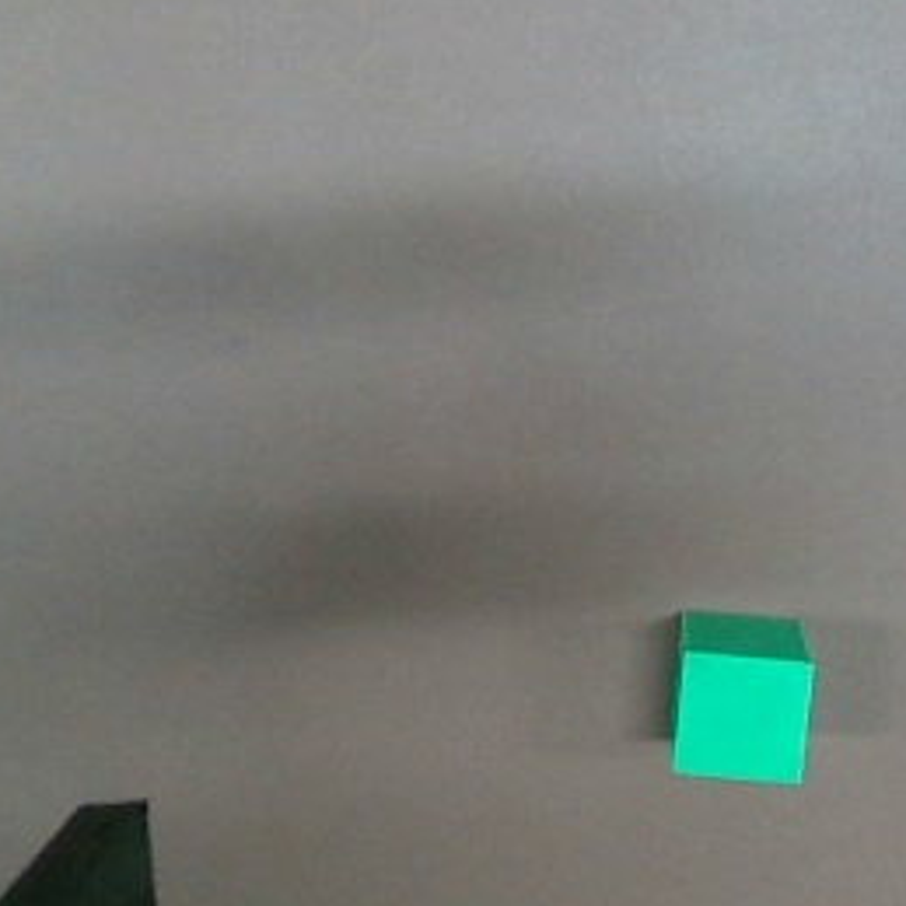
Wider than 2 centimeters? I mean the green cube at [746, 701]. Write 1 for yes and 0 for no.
1
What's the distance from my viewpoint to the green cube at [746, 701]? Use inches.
Looks like 14.4 inches.
